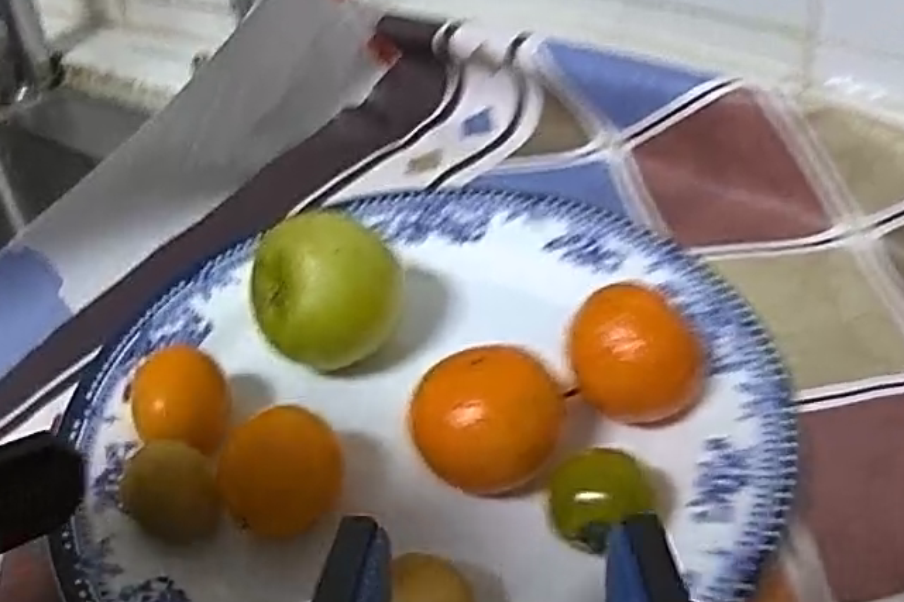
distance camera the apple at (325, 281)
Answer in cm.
25.3 centimeters
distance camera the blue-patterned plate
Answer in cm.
30.6 centimeters
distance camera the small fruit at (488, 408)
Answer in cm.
21.9 centimeters
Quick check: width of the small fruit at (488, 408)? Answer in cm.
3.9 centimeters
